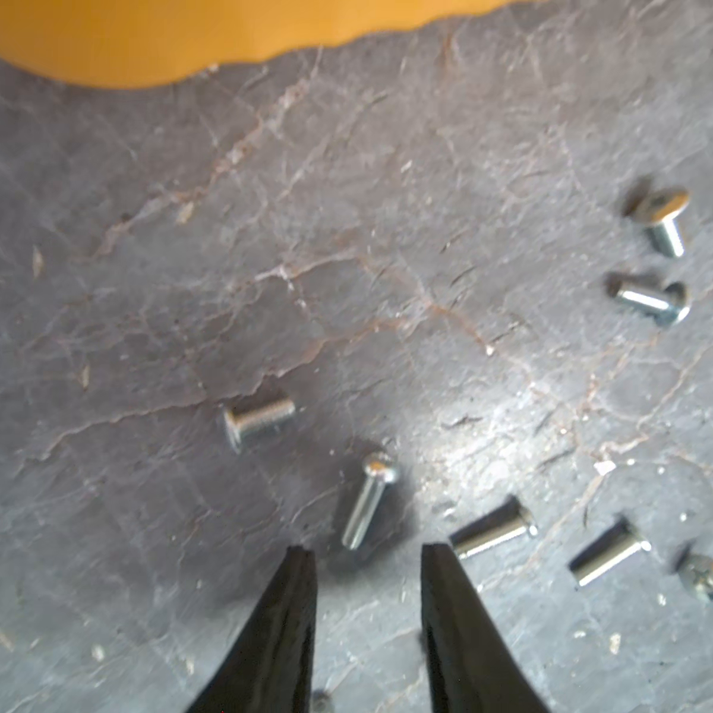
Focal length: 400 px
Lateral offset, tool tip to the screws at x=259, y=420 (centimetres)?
2.4cm left
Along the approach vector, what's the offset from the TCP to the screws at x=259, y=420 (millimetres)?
14mm
